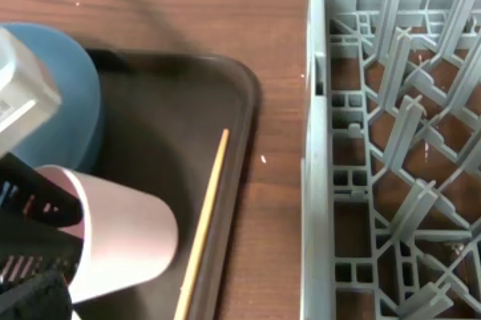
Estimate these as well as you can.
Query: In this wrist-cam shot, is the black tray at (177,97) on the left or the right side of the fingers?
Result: The answer is left.
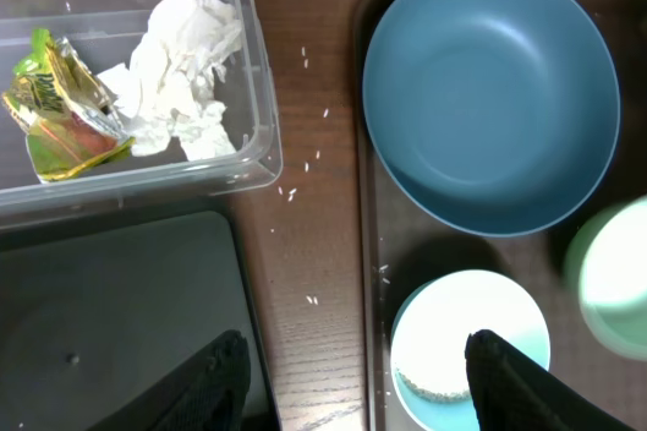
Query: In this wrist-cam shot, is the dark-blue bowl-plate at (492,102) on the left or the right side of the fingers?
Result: The answer is right.
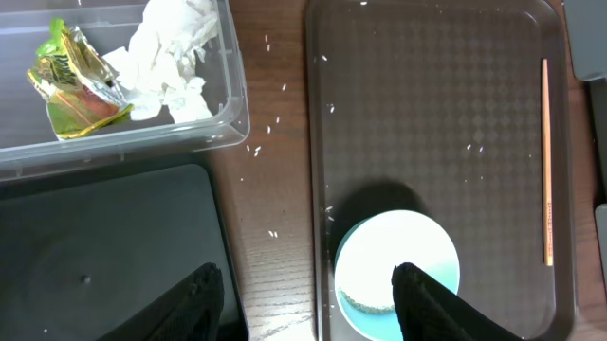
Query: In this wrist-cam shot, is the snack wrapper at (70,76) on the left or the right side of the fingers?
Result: The answer is left.
